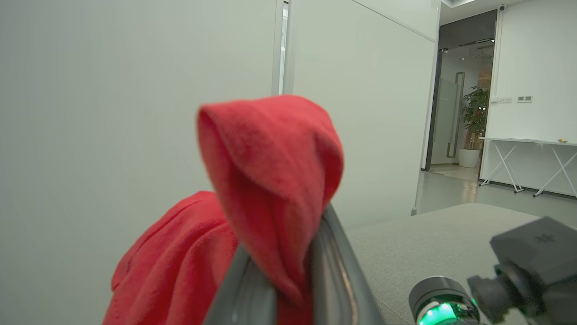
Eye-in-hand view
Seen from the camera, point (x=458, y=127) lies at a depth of 449 centimeters.
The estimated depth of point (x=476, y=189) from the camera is 314 centimeters.
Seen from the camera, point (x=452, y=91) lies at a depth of 423 centimeters.
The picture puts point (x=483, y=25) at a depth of 333 centimeters.
